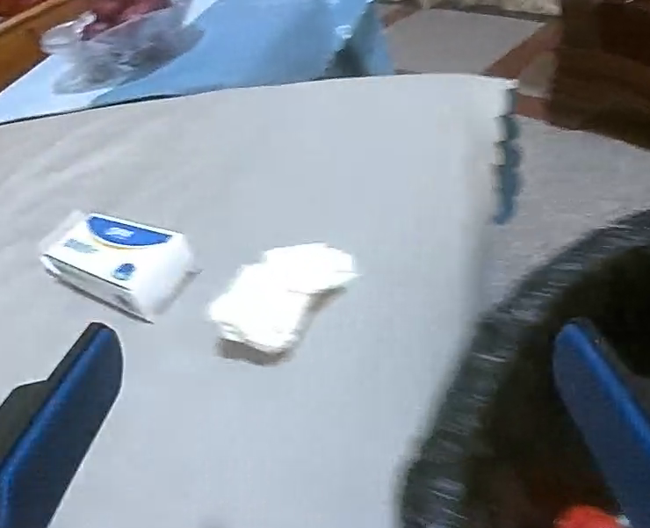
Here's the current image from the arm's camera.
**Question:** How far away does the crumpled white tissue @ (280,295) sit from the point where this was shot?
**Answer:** I'd estimate 11.3 inches.

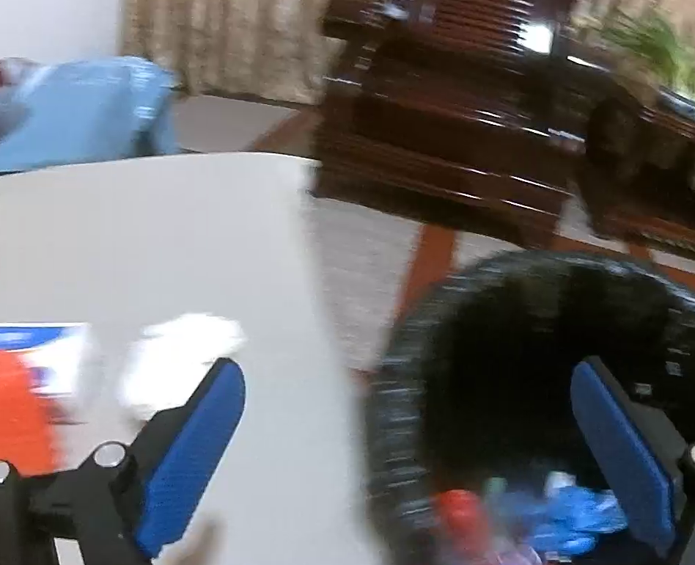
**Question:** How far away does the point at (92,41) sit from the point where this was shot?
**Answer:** I'd estimate 72.4 inches.

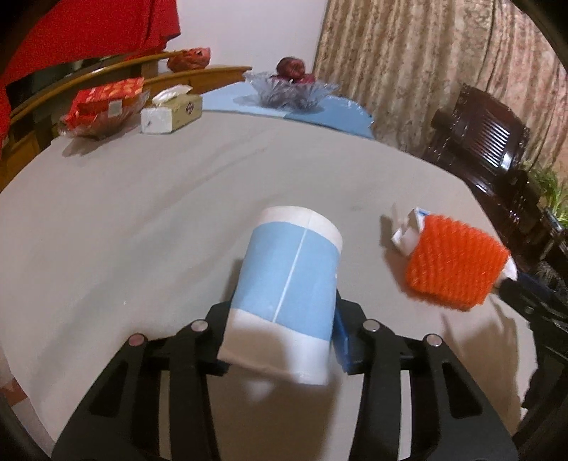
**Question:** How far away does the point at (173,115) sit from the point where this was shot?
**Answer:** I'd estimate 12.7 inches.

